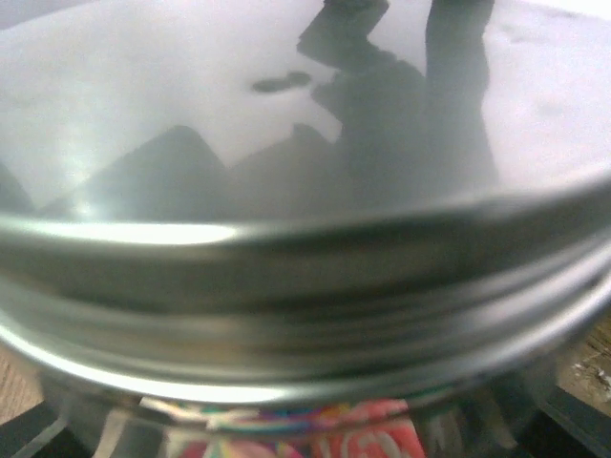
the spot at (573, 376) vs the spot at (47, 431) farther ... the spot at (573, 376)
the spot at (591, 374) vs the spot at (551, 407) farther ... the spot at (591, 374)
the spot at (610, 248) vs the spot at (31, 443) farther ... the spot at (610, 248)
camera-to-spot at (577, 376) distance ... 12.0 centimetres
